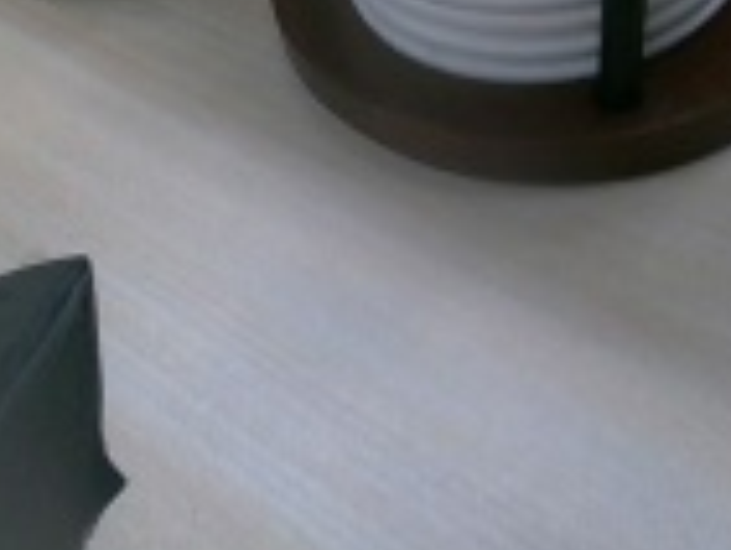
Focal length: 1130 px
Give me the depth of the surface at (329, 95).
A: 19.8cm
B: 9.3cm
A: 19.8cm
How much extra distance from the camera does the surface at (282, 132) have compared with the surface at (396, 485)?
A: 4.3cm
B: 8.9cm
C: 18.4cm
A: 4.3cm
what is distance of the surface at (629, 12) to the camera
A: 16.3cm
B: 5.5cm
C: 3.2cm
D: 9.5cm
A: 16.3cm
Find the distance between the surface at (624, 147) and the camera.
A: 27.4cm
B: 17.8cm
B: 17.8cm
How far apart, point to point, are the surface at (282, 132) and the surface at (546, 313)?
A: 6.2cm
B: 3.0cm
A: 6.2cm
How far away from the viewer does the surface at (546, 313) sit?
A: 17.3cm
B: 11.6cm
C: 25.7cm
A: 17.3cm
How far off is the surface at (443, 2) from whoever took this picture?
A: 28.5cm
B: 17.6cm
B: 17.6cm
